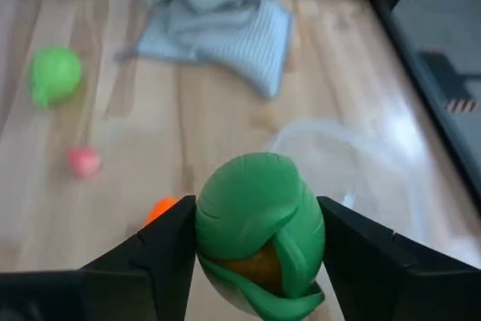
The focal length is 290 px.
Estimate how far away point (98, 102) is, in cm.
33.9
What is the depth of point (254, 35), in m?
0.399
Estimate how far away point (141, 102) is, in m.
0.349
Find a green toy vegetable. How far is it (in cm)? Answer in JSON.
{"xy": [55, 70], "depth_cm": 30.8}
